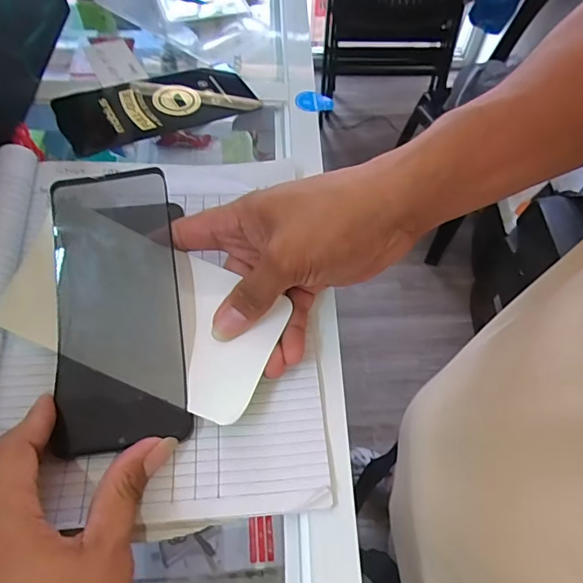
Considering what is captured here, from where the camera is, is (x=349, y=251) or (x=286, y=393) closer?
(x=349, y=251)

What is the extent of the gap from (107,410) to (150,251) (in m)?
0.10

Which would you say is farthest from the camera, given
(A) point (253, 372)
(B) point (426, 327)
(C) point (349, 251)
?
(B) point (426, 327)

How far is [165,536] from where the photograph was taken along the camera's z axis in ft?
0.78

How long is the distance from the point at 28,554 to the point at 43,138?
0.36 meters

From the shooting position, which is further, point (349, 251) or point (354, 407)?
point (354, 407)

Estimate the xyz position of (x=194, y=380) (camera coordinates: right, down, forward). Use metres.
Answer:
(-0.056, 0.051, 0.264)

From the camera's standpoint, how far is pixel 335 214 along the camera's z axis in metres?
0.24

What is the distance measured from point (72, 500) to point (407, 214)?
0.757ft

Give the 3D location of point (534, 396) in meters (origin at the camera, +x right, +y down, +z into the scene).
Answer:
(0.110, 0.048, 0.209)

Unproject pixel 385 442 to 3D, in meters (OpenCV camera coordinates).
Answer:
(0.268, 0.430, 1.303)

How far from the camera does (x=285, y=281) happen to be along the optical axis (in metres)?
0.25

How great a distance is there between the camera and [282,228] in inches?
9.53

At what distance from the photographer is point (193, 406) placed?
25.7cm

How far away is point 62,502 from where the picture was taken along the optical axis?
23.7cm

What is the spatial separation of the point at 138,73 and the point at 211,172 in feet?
0.48

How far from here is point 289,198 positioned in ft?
0.81

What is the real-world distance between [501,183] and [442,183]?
0.04 m

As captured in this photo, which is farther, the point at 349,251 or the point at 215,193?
the point at 215,193

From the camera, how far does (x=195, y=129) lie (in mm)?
377

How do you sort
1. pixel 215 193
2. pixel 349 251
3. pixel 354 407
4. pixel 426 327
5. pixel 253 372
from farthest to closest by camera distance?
pixel 426 327, pixel 354 407, pixel 215 193, pixel 253 372, pixel 349 251

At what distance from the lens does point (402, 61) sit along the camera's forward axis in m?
1.73

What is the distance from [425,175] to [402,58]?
5.682 feet
